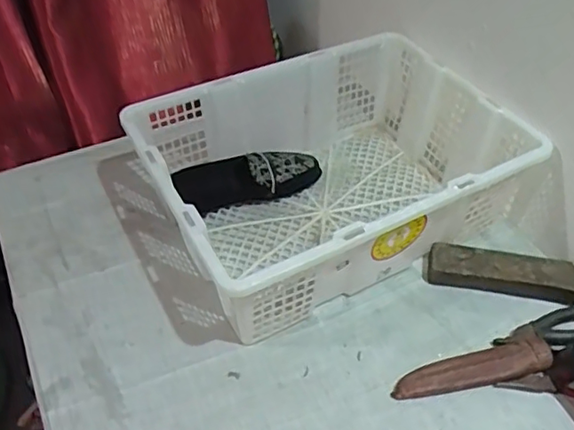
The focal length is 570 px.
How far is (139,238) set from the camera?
81.6cm

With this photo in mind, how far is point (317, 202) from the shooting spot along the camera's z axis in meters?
0.877

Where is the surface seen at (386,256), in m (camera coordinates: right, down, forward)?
(0.127, 0.052, 0.730)

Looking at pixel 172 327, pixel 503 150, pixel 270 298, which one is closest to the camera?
pixel 270 298

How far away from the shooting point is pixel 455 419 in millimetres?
649

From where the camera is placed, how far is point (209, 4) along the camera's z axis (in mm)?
1000

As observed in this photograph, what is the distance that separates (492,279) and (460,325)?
84 mm

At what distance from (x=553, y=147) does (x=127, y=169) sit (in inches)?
24.16

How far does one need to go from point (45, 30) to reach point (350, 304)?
64.1 cm

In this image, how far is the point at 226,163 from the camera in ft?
2.866

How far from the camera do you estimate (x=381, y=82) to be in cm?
96.4

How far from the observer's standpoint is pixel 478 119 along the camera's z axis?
0.827m

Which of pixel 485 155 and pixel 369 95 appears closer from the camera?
pixel 485 155

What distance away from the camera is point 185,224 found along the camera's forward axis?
616 mm

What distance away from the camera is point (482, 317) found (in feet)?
2.403

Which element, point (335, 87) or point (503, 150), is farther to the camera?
point (335, 87)

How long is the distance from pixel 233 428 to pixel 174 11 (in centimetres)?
74.2

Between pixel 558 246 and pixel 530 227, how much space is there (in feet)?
0.146

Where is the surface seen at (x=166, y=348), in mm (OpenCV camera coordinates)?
(-146, 163, 699)

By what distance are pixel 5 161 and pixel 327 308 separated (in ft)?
2.114

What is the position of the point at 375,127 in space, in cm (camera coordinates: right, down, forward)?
(15.8, -15.7, 102.9)

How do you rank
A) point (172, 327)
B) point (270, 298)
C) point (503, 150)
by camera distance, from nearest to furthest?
point (270, 298) < point (172, 327) < point (503, 150)

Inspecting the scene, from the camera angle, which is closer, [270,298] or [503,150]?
[270,298]
